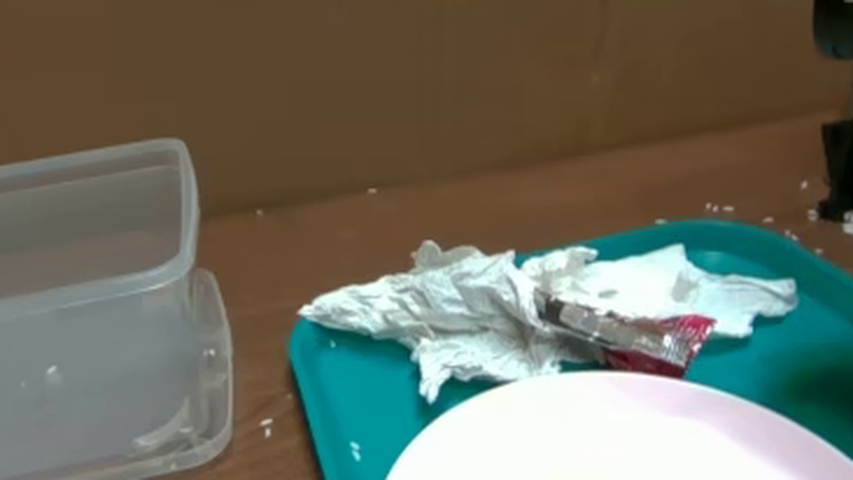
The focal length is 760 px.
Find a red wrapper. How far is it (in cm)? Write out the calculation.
Pixel: (625, 334)
Endpoints: (560, 330), (699, 348)
Apparent size = sqrt((699 - 560)**2 + (348 - 330)**2) = 140 px
Physical size ~ 6.2 cm
Distance = focal length * physical size / apparent size = 760 * 6.2 / 140 = 33.7 cm
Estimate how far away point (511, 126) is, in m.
0.622
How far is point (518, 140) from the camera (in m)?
0.629
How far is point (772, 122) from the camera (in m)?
0.653
